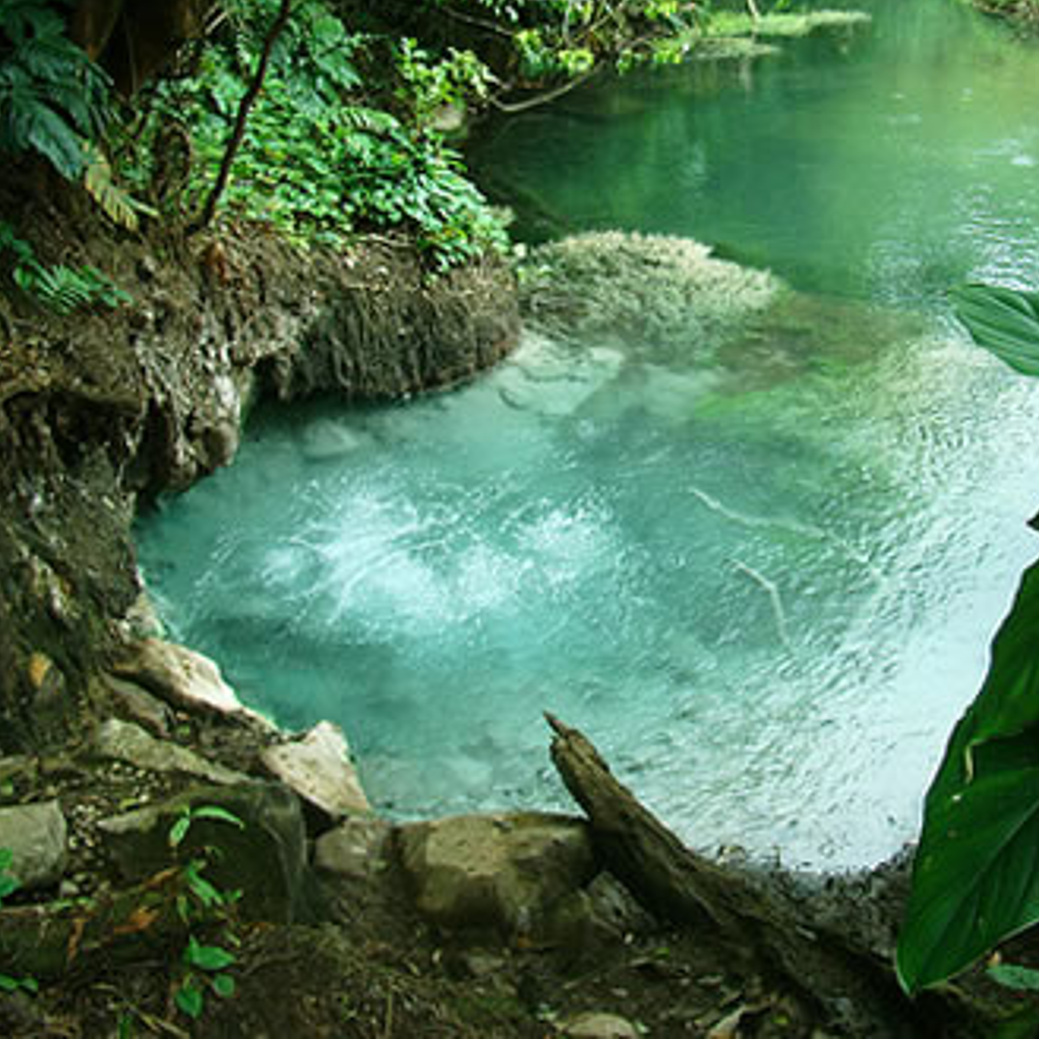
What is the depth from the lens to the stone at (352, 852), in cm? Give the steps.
Opposite edges: (312, 849), (389, 849)
Actual size parallel to the image plane ≈ 13.9 cm
Apparent size = 389 - 312 = 77 px
Focal length ≈ 1230 px
Distance = focal length · actual size / apparent size = 1230 · 13.9 / 77 = 222.0 cm
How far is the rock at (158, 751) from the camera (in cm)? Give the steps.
Opposite edges: (92, 731), (243, 781)
Actual size parallel to the image plane ≈ 29.6 cm
Apparent size = √((243 - 92)² + (781 - 731)²) = 159 px
Distance = focal length · actual size / apparent size = 1230 · 29.6 / 159 = 229.0 cm
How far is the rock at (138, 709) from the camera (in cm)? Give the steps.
Opposite edges: (104, 687), (172, 721)
Actual size parallel to the image plane ≈ 16.4 cm
Apparent size = √((172 - 104)² + (721 - 687)²) = 76 px
Distance = focal length · actual size / apparent size = 1230 · 16.4 / 76 = 265.4 cm
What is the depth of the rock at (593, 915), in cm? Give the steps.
Opposite edges: (547, 916), (648, 916)
Actual size parallel to the image plane ≈ 17.4 cm
Apparent size = 648 - 547 = 101 px
Distance = focal length · actual size / apparent size = 1230 · 17.4 / 101 = 211.9 cm
